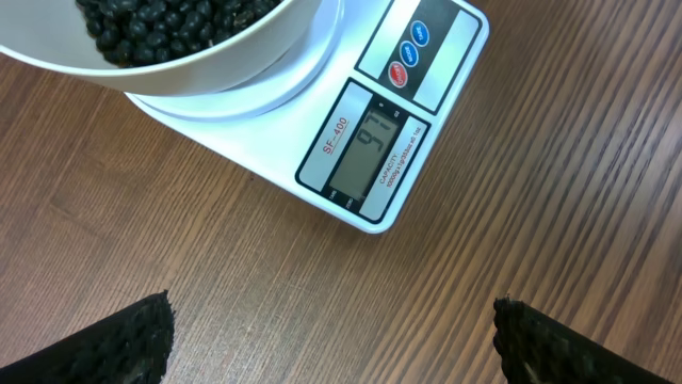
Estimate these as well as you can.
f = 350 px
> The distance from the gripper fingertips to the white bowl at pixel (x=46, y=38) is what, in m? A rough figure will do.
0.17
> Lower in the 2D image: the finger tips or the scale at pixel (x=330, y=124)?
the finger tips
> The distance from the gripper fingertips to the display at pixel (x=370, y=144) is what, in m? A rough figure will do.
0.12
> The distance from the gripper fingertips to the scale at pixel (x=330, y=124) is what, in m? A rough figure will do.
0.13
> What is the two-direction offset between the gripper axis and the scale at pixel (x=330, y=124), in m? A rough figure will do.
0.01 left; 0.02 up
